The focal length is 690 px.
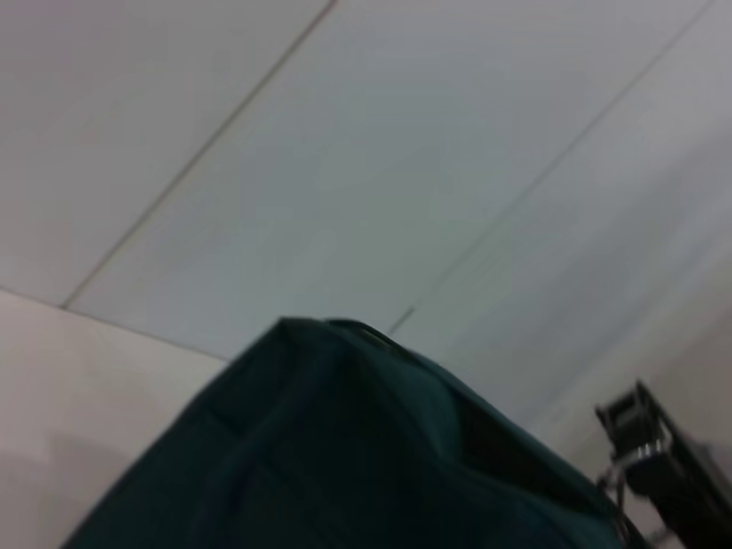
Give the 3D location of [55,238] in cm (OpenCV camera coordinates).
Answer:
(-19.9, -2.6, 46.2)

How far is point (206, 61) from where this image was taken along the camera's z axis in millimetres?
438

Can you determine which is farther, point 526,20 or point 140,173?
point 526,20

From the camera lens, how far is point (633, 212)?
97.5 cm

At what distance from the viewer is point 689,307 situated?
1.464 metres

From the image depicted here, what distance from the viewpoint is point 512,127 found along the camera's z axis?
676mm

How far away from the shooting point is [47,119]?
406 millimetres

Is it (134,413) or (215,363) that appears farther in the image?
(215,363)

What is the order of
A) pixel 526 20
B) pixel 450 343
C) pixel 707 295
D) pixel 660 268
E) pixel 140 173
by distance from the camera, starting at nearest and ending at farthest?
1. pixel 140 173
2. pixel 526 20
3. pixel 450 343
4. pixel 660 268
5. pixel 707 295

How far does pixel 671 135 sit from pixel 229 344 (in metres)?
0.622

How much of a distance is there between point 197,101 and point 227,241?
0.435 ft

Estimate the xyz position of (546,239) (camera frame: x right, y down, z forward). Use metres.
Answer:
(0.236, -0.048, 0.878)

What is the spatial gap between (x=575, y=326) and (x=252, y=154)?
785 millimetres

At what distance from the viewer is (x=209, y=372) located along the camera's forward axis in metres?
0.614

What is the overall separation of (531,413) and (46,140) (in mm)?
1073

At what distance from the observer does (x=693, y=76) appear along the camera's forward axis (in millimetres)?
819

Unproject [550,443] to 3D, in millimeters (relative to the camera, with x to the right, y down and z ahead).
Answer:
(416, 359, 1517)

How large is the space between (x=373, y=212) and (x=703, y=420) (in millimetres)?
1333

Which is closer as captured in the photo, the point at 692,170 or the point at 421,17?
the point at 421,17

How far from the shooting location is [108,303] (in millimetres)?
526

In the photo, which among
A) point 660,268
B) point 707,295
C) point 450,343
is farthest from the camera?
point 707,295

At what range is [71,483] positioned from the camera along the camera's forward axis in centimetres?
36.8

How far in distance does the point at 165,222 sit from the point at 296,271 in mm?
154
